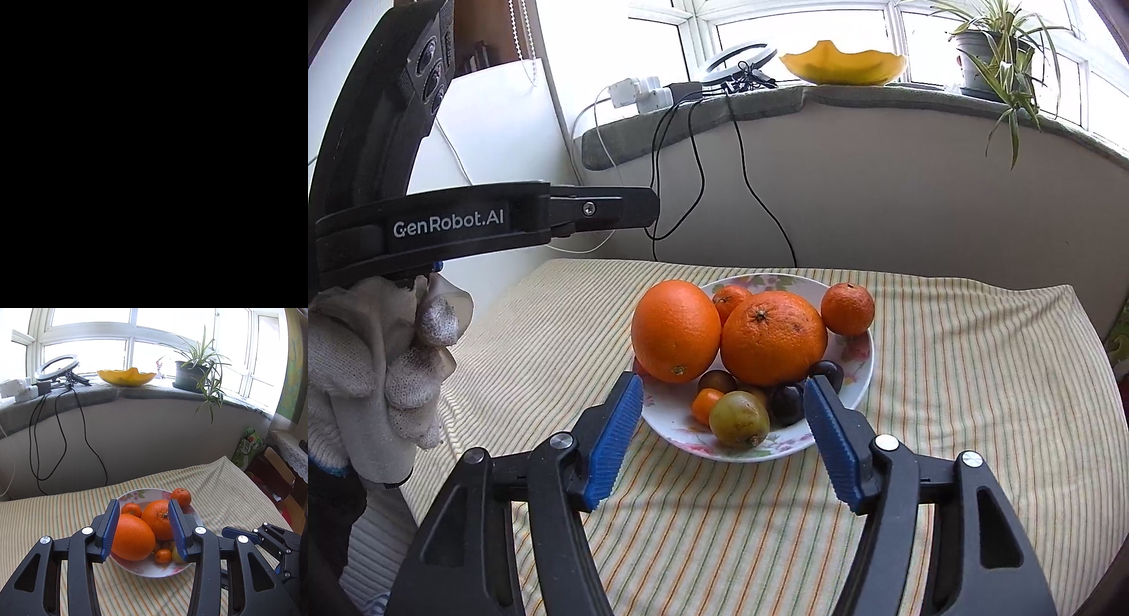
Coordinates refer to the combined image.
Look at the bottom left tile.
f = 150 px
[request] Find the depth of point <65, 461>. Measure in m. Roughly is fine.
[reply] 0.38 metres.
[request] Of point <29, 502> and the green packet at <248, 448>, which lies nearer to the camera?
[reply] Point <29, 502>.
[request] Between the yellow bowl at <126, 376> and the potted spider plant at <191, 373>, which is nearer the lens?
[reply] The yellow bowl.
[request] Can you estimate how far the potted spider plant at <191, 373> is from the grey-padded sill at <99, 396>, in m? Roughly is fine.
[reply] 0.35 metres.
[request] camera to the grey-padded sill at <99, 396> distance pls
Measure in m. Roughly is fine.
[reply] 0.33 metres.
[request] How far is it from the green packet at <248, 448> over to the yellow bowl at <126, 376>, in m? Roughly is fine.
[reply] 0.75 metres.
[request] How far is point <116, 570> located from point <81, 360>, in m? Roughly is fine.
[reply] 1.21 metres.
